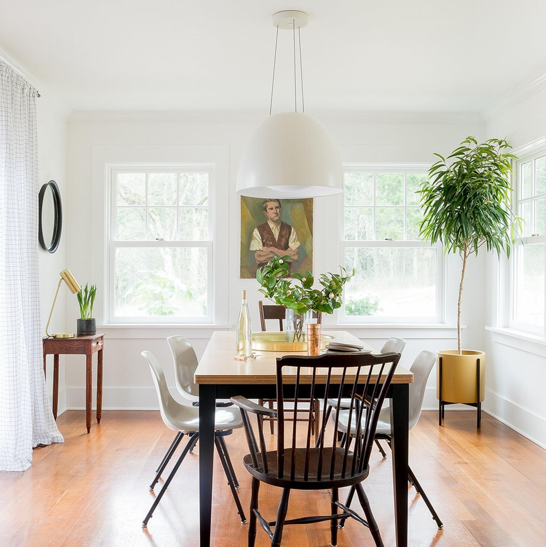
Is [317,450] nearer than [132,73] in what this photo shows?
Yes

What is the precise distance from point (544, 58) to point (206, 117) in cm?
278

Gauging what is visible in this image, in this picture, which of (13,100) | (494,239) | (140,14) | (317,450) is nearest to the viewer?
(317,450)

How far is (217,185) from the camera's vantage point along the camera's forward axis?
5238 millimetres

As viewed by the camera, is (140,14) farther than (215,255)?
No

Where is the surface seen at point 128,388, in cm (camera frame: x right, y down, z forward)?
(-132, 105, 523)

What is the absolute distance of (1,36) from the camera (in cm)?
352

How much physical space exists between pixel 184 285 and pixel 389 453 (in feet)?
7.89

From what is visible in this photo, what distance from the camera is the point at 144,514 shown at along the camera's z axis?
2953 millimetres

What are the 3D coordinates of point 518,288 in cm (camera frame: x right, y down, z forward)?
(207, 13, 482)

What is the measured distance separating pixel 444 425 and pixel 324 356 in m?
3.11

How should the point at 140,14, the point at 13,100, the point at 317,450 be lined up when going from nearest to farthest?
the point at 317,450 → the point at 140,14 → the point at 13,100

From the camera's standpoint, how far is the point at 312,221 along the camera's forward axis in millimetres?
5246

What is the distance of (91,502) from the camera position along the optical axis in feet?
10.2

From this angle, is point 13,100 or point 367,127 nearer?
point 13,100

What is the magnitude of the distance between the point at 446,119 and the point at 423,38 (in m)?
1.87

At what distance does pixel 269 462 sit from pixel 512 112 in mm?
3749

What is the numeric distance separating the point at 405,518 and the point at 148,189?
384cm

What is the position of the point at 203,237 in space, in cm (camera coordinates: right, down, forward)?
(-65, -34, 534)

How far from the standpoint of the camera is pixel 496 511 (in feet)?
9.89

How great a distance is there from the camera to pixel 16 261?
147 inches

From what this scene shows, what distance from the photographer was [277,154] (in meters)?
2.91

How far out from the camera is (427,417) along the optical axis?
5012 millimetres
